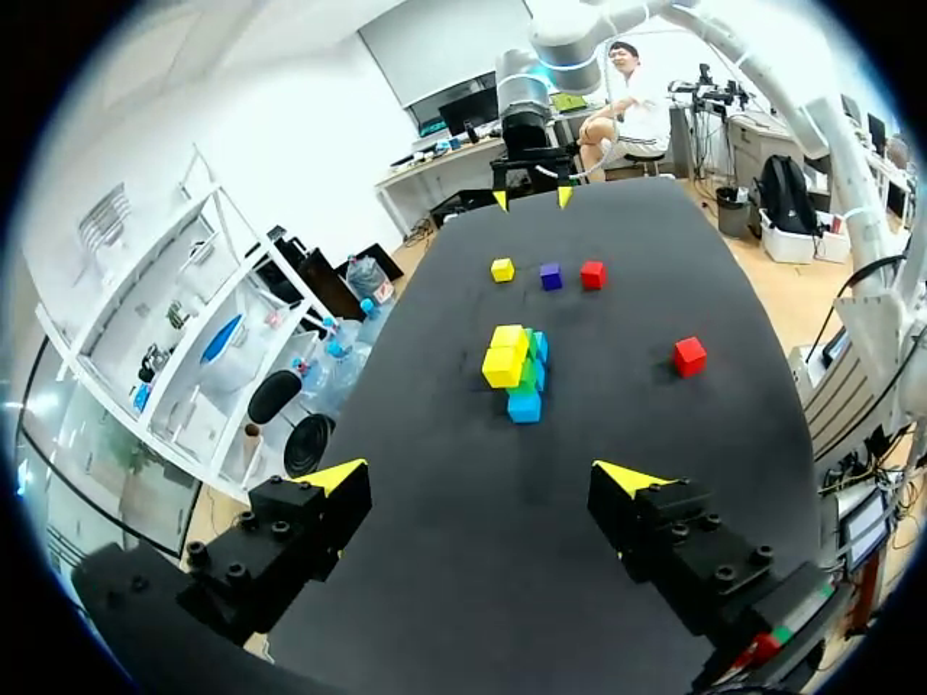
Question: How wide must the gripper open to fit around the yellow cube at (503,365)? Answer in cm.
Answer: It measures about 4.0 cm.

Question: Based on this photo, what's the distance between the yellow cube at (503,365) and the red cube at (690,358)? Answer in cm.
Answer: Close to 21.1 cm.

